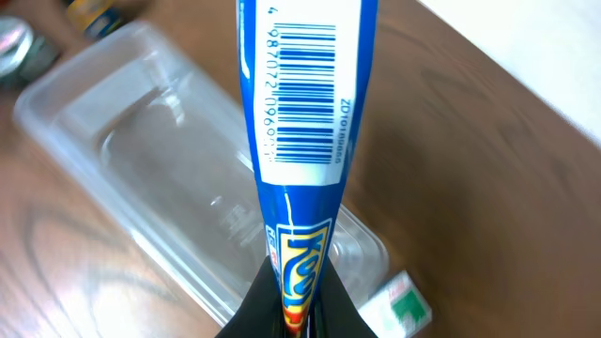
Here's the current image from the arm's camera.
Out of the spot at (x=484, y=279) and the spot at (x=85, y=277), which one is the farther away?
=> The spot at (x=484, y=279)
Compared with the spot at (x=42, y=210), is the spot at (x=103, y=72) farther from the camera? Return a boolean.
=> True
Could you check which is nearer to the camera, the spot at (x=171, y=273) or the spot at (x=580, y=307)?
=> The spot at (x=171, y=273)
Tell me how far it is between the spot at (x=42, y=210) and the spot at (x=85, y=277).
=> 85 mm
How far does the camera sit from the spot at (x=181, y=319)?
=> 307 mm
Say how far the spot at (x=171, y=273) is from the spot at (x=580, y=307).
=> 487 mm
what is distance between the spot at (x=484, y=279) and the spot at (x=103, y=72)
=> 524 mm
